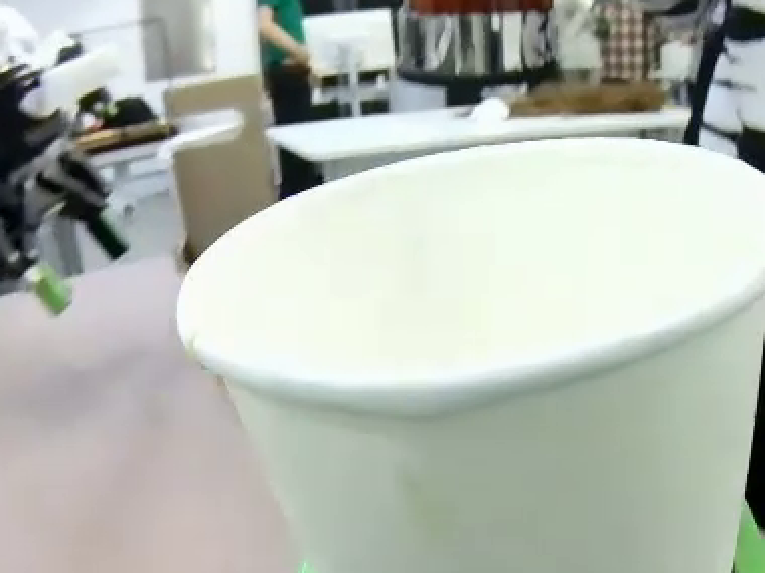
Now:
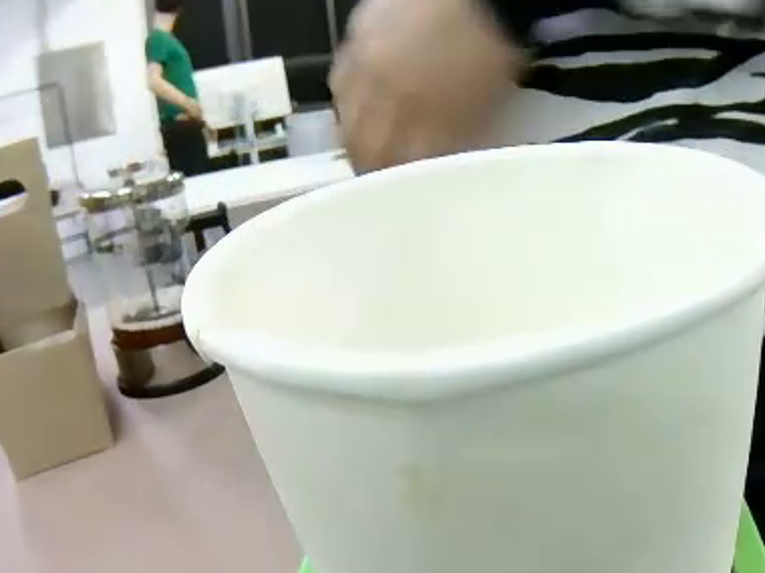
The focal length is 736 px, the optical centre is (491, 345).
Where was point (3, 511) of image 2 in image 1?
[207, 407]
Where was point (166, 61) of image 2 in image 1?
[277, 5]
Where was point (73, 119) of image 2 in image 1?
[174, 55]
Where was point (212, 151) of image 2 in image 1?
[315, 98]
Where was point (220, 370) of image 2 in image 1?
hidden
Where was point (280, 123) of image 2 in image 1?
[383, 75]
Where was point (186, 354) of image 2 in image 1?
hidden
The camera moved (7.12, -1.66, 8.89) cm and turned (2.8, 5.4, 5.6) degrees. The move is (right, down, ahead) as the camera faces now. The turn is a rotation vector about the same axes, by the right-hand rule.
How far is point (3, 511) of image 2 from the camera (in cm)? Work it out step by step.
In image 1: (207, 407)
Lens distortion: too large to triangulate
Depth by eye ~ 39.8 cm
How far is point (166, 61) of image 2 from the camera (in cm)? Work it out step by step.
In image 1: (277, 5)
Lens distortion: too large to triangulate
Depth by eye ~ 366.8 cm
